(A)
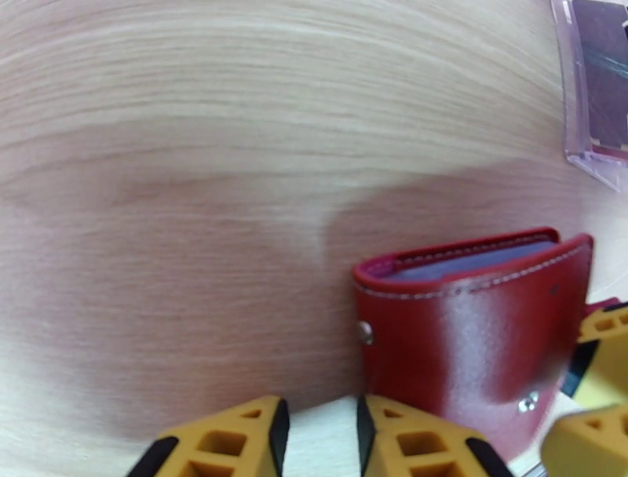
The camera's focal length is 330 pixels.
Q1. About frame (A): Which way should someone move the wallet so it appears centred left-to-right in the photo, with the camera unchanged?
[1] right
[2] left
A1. [2]

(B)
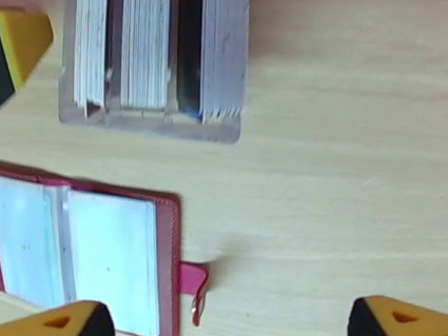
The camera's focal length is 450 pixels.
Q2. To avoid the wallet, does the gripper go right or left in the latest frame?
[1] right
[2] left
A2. [1]

